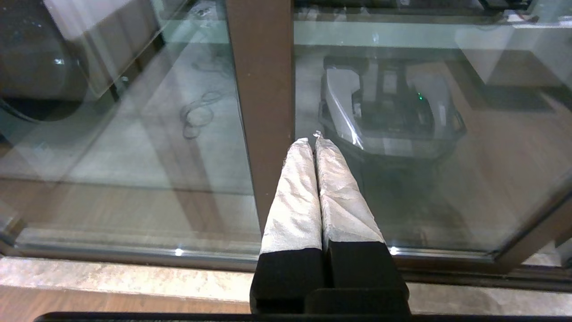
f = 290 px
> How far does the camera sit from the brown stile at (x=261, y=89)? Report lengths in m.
0.242 m
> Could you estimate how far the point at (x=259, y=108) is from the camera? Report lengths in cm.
26.0 cm
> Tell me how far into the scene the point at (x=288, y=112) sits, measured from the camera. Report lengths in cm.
25.9 cm
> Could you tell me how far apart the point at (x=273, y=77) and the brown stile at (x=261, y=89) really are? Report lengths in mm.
17 mm
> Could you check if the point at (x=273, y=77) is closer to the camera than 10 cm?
No
